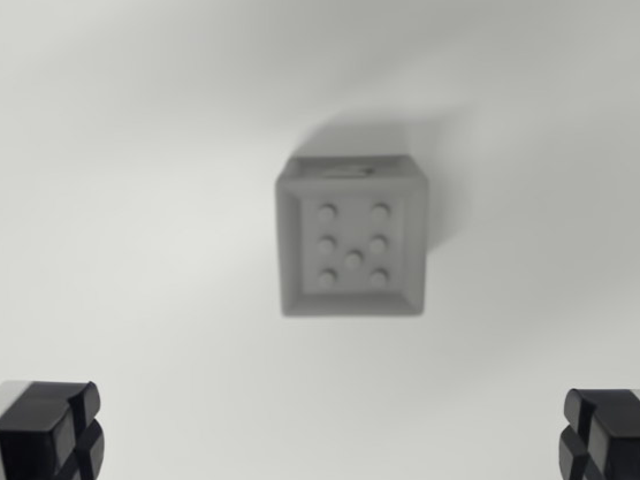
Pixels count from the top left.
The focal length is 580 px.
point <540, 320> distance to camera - 10.8 in.
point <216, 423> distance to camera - 11.9 in.
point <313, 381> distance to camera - 11.5 in.
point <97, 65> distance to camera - 10.0 in.
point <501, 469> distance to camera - 11.8 in.
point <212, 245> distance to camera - 10.8 in.
